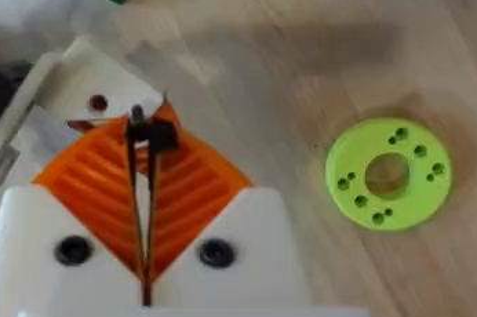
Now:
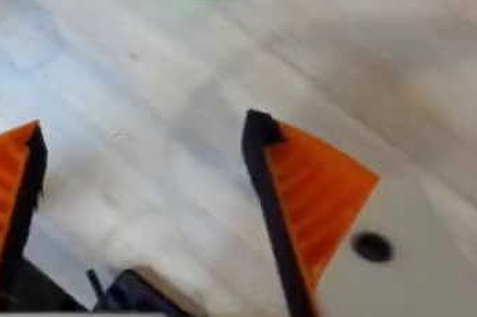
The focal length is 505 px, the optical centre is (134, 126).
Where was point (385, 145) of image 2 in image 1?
out of view
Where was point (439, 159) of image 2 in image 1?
out of view
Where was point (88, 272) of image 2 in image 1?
out of view
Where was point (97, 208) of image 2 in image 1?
out of view
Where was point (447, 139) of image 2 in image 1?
out of view
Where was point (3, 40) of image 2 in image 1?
hidden
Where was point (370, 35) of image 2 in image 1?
out of view
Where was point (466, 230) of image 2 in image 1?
out of view
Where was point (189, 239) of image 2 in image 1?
out of view
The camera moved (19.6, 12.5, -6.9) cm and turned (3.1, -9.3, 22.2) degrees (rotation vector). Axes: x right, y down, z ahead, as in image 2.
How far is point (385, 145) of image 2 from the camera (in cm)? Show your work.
Match in image 1: out of view, so can't triangulate
Depth by eye ≈ 42.8 cm
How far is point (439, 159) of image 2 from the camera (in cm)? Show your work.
Match in image 1: out of view, so can't triangulate
Depth by eye ≈ 41.9 cm
